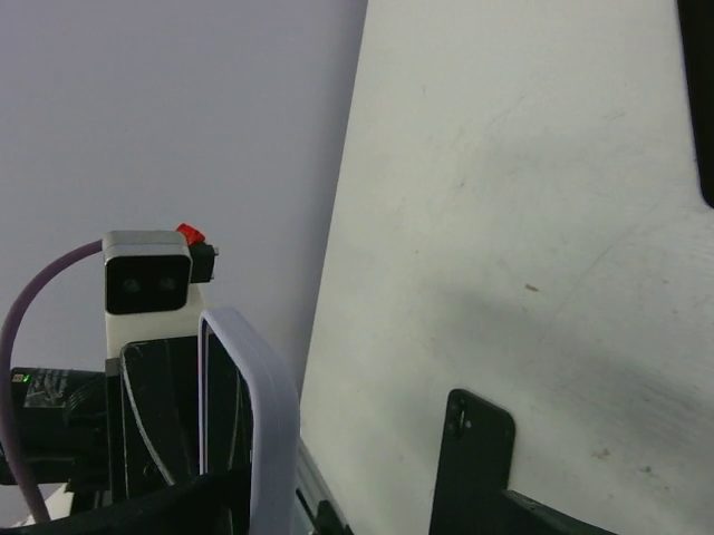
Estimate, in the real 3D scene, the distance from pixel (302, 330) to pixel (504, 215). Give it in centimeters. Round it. About 51 centimeters, straight-line.
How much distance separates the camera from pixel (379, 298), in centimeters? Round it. About 47 centimeters from the camera.
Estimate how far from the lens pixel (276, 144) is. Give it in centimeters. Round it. Depth: 65 centimeters.
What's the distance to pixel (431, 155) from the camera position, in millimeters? 381 millimeters from the camera.
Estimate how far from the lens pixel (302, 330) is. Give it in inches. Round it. Somewhere near 30 inches.
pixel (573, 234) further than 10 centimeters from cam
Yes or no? yes
